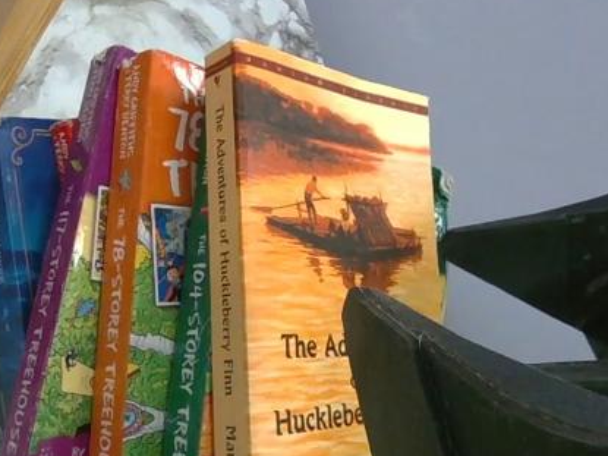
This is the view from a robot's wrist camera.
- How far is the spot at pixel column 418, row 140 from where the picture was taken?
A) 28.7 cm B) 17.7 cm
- A)
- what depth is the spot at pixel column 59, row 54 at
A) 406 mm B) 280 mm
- A)
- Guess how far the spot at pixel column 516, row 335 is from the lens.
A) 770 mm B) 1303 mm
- A)
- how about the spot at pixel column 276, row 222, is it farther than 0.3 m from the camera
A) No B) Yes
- A)
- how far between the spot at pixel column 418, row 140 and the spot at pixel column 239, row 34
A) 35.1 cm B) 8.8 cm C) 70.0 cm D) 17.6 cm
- A)
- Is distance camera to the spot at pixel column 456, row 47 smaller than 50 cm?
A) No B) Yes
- A)
